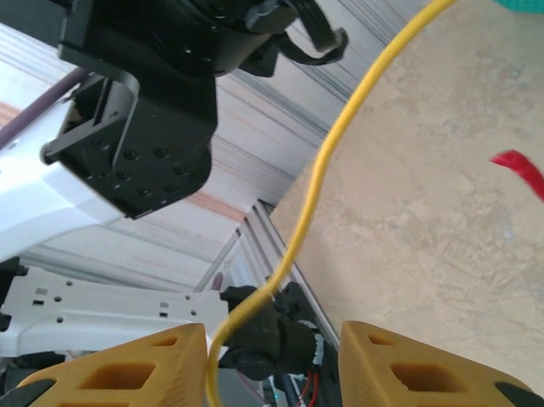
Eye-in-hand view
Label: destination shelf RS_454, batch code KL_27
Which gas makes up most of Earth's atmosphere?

Nitrogen

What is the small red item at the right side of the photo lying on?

The beige tabletop

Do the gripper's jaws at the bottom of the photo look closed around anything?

No, the two jaws are spread apart with a gap between them.

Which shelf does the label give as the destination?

RS_454

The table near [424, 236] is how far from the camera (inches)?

16.2 in.

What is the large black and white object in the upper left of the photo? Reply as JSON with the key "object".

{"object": "robot arm"}

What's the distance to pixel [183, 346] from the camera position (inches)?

3.0 in.

